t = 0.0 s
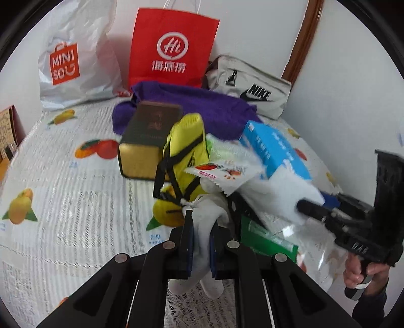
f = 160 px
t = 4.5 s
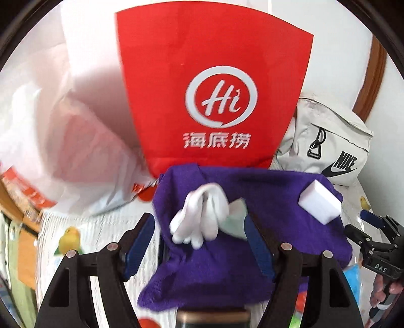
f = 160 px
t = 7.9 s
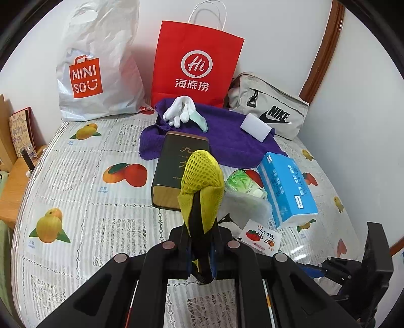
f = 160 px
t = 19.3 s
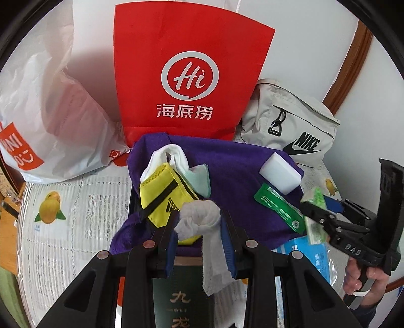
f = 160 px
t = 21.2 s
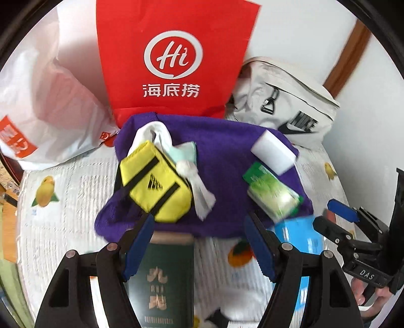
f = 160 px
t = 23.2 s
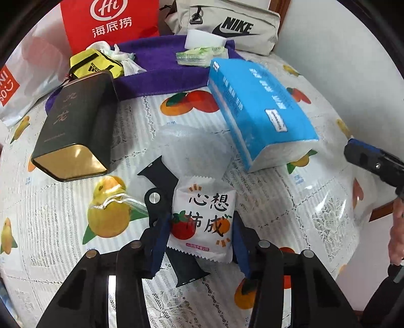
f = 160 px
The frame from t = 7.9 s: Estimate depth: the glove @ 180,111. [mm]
347
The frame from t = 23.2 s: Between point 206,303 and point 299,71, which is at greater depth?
point 299,71
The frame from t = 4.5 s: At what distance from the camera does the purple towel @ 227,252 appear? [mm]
201
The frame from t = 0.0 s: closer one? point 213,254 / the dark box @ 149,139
point 213,254
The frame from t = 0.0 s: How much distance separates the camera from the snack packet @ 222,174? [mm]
138
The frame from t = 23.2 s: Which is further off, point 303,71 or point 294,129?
point 303,71
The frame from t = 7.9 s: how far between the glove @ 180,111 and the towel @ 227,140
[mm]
138
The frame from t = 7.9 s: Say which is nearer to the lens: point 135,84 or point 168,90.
point 135,84
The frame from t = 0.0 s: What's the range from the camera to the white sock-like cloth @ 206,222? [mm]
97
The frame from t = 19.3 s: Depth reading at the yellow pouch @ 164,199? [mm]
192
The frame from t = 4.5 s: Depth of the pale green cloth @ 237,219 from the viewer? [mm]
204
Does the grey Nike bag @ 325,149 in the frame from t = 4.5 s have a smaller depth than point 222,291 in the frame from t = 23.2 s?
no
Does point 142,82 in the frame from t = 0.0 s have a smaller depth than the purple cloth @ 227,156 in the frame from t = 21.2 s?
no
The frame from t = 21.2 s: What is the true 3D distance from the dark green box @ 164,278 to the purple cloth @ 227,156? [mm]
233
